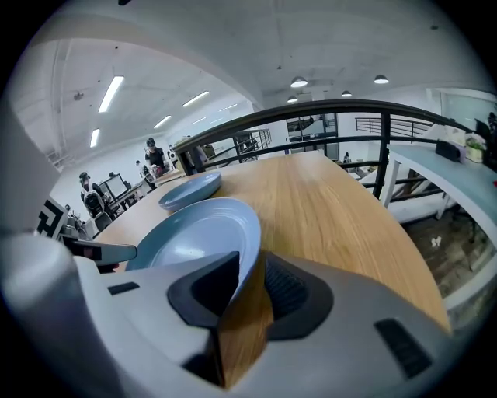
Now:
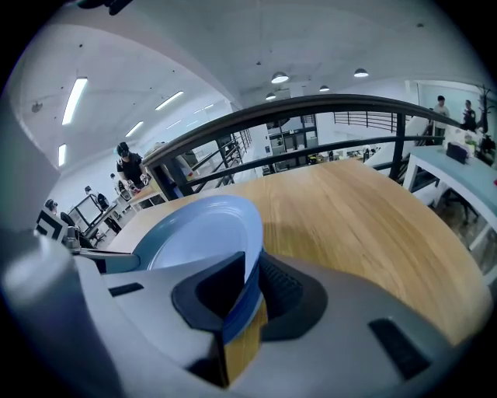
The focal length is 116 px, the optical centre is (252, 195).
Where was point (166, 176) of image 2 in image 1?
[188, 161]
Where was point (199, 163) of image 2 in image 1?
[216, 155]
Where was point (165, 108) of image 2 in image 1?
[191, 105]
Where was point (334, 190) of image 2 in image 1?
[279, 166]
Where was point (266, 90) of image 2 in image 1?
[288, 93]
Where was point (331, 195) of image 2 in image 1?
[274, 168]
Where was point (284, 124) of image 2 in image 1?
[306, 128]
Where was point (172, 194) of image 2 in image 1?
[191, 174]
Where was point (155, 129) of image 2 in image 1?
[182, 123]
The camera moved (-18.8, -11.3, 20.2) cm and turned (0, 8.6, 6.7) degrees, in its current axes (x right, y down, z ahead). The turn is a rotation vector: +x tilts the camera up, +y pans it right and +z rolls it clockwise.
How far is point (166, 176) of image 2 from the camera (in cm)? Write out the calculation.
Same point in image 1: (188, 161)
Lens distortion: too large to triangulate
Estimated depth ≈ 64.7 cm
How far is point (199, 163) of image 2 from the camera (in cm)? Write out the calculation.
Same point in image 1: (216, 155)
Lens distortion: small
Without the rotation = (216, 155) rotated by (0, -8.6, -6.7) degrees = (191, 158)
Disparity in x = 191 - 199 = -8 px, too small to triangulate
Estimated depth ≈ 107.6 cm
